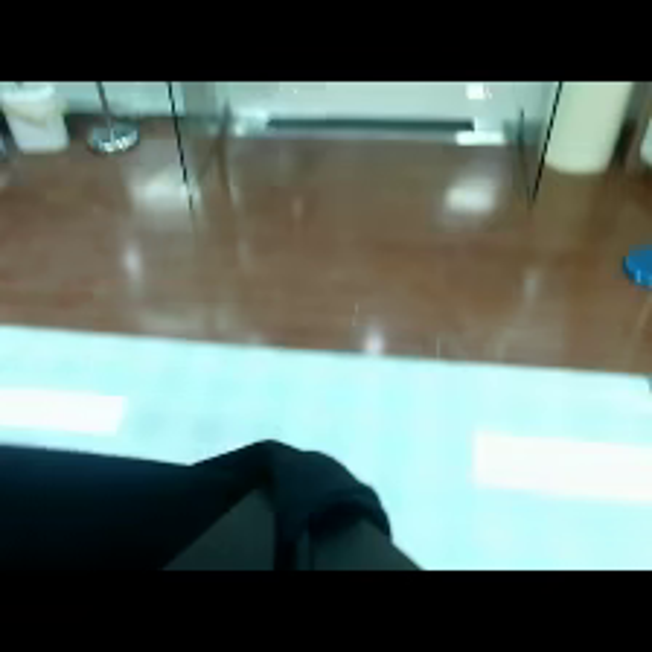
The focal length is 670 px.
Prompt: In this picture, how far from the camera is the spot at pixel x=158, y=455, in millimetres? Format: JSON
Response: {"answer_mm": 811}

